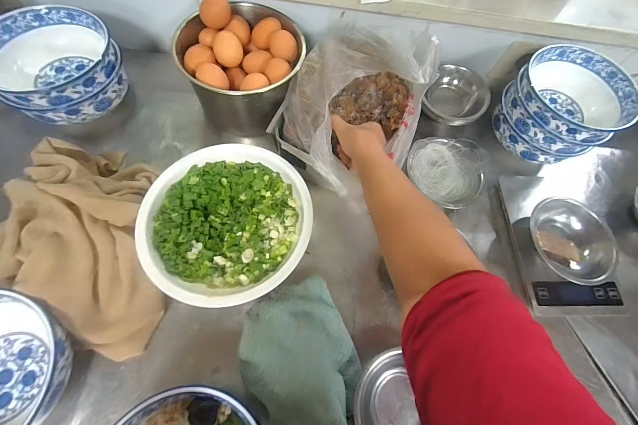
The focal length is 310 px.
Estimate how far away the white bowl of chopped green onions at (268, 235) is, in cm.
44.4
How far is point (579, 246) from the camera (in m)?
0.469
